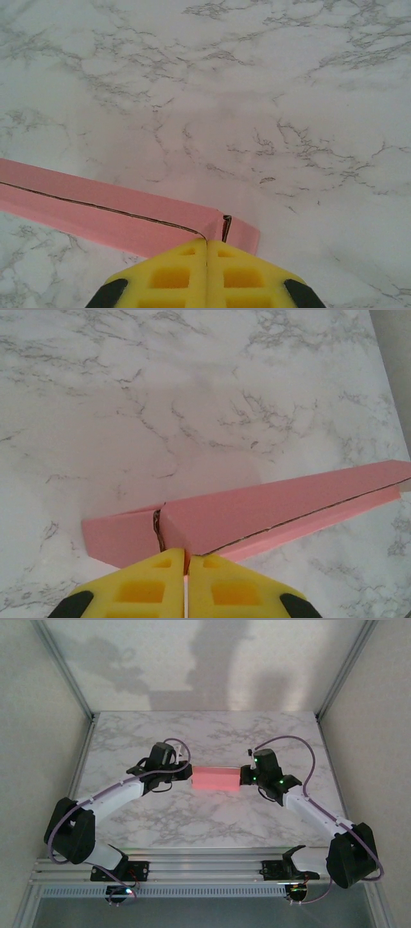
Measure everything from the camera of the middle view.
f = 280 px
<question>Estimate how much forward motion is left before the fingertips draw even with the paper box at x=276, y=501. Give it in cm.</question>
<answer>3.8 centimetres</answer>
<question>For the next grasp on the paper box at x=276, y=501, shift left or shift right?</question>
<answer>Right</answer>
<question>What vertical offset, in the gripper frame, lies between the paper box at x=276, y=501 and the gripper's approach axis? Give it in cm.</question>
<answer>Up: 0.1 centimetres</answer>
